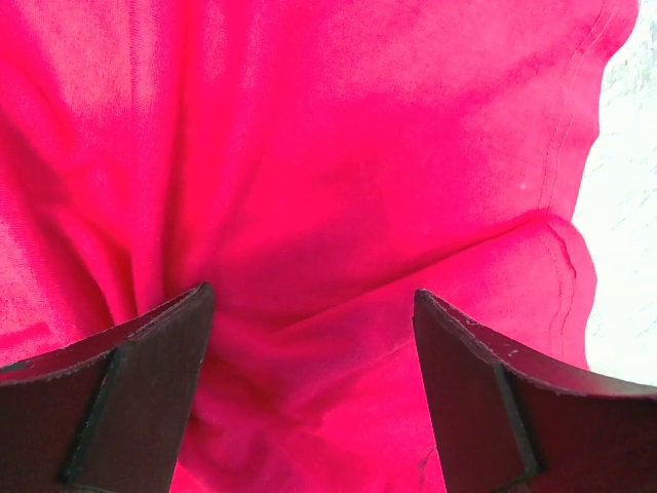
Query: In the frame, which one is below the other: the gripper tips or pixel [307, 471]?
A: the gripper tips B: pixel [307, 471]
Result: B
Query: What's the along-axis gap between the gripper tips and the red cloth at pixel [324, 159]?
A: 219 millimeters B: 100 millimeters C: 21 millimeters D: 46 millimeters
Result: D
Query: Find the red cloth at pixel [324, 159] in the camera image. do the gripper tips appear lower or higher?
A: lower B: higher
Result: A
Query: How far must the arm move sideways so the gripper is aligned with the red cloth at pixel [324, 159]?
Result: 4 millimeters right
